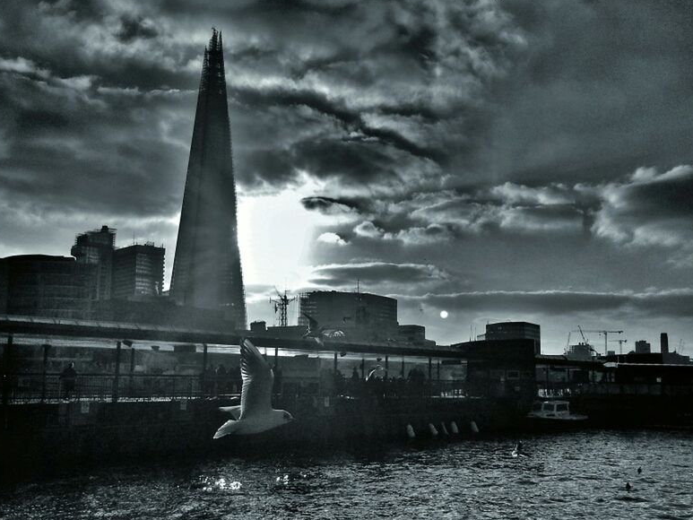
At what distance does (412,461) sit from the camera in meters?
43.2

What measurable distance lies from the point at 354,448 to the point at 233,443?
31.8 feet

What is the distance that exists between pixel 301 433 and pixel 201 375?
30.0ft

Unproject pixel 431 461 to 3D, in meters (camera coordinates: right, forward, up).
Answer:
(6.04, 43.56, -14.30)

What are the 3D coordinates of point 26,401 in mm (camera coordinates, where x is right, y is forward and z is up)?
(-20872, 39724, -9232)

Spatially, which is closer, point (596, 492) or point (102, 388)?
point (596, 492)

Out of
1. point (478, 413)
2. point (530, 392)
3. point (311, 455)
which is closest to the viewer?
point (311, 455)

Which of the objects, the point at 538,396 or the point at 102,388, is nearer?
the point at 102,388

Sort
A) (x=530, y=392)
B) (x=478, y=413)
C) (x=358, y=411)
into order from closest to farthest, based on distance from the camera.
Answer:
(x=358, y=411)
(x=478, y=413)
(x=530, y=392)

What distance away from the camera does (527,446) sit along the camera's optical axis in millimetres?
53186

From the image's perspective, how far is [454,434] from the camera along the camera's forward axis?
59448 mm

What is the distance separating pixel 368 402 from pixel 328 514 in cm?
2490

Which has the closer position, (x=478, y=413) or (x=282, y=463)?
(x=282, y=463)

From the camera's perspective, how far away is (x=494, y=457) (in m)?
46.2

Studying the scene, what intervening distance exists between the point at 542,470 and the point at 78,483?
29.1 m

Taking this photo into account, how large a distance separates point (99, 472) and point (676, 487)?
34145mm

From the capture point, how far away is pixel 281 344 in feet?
165

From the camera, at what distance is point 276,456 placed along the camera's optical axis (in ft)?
140

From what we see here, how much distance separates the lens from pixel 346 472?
38.1m

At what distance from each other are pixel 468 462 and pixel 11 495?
28908 millimetres

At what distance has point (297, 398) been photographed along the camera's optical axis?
49.0 meters

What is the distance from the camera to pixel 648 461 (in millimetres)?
46853

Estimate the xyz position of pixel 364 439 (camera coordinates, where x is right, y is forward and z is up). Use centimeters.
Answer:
(151, 5165, -1517)
